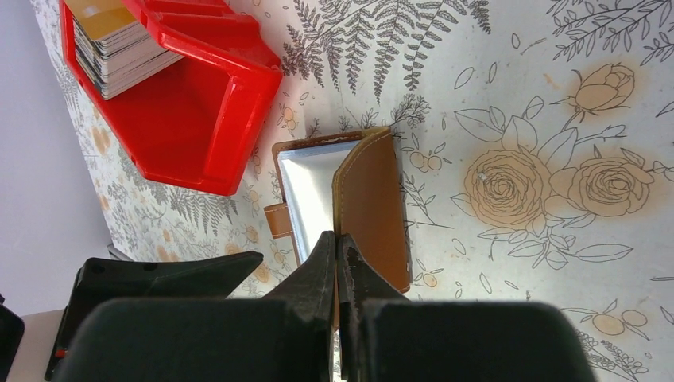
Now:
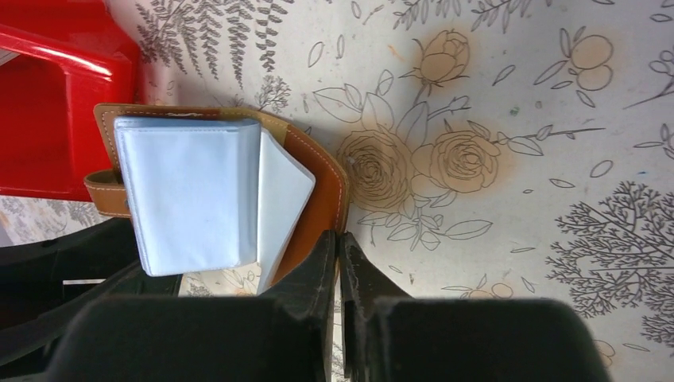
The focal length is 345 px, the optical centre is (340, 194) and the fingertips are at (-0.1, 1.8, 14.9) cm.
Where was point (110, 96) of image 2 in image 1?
[258, 102]
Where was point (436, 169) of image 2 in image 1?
[576, 192]
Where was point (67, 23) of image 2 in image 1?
[232, 38]
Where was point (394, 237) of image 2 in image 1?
[516, 253]
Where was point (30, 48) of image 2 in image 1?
[211, 58]
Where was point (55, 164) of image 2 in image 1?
[191, 157]
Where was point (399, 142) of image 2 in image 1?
[539, 163]
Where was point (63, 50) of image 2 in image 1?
[233, 60]
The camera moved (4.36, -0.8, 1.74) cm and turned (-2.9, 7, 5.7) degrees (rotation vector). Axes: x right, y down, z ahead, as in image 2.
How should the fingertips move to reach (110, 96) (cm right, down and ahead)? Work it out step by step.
Match in image 1: (258, 102)
Lens distortion: small
Corrected for the turn = (258, 102) rotated by (2.9, -7, -5.7) degrees = (200, 90)
Disparity in x = 200 − 110 = 90 px
Pixels from centre = 200 − 340 = -140 px
Depth = (focal length × move right − pixels from centre × move ahead) ÷ disparity = (345 × 4.36 − (-140) × 1.74) ÷ 90 = (1504.2 − (-243.6)) ÷ 90 = 1747.8 ÷ 90 = 19.4 cm
Right of the camera ≈ -13.2 cm
Down from the camera ≈ -5.6 cm
From the fingertips = (right, down, depth) − fingertips = (-13.2, -5.6, 19.4) − (-0.1, 1.8, 14.9) = (-13.1, -7.4, 4.5) cm
Between the fingers? no
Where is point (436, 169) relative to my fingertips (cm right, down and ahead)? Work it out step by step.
Match in image 1: (576, 192)
Lens distortion: small
Corrected for the turn = (576, 192) rotated by (2.9, -7, -5.7) degrees = (517, 155)
Disparity in x = 517 − 436 = 81 px
Pixels from centre = 517 − 340 = 177 px
Depth = (focal length × move right − pixels from centre × move ahead) ÷ disparity = (345 × 4.36 − 177 × 1.74) ÷ 81 = (1504.2 − 307.98) ÷ 81 = 1196.22 ÷ 81 = 14.8 cm
Right of the camera = (x − centre x) × depth ÷ focal length = (436 − 340) × 14.8 ÷ 345 = 4.1 cm
Down from the camera = (y − centre y) × depth ÷ focal length = (169 − 194) × 14.8 ÷ 345 = -1.1 cm
From the fingertips = (right, down, depth) − fingertips = (4.1, -1.1, 14.8) − (-0.1, 1.8, 14.9) = (4.2, -2.9, -0.1) cm
Between the fingers? no
